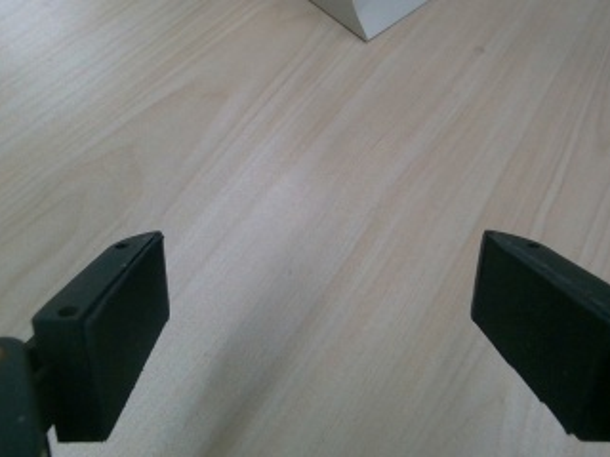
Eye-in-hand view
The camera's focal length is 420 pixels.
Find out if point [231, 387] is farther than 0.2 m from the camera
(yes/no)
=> no
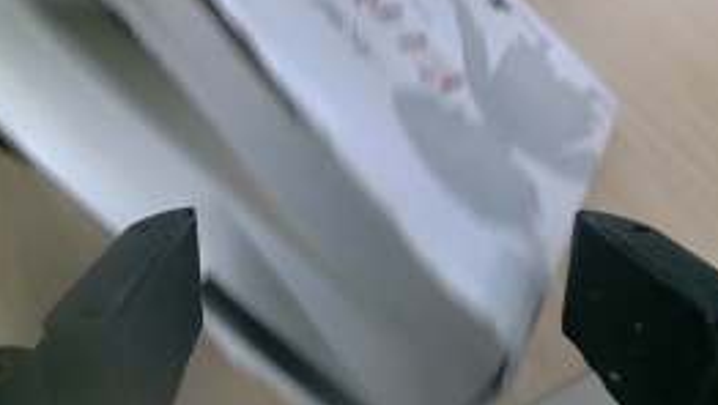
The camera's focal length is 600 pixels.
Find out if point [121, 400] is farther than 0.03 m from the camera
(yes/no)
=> yes
